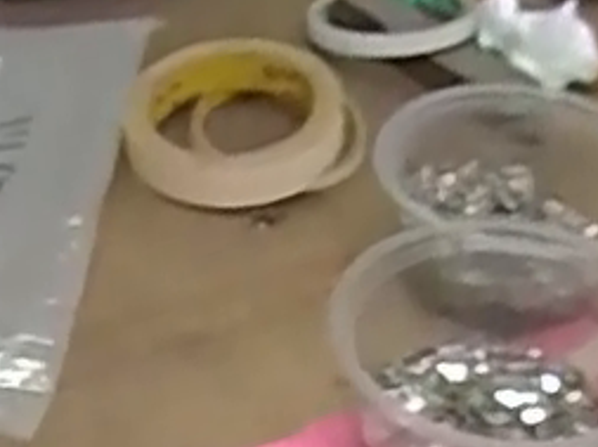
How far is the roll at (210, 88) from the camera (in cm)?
64.6
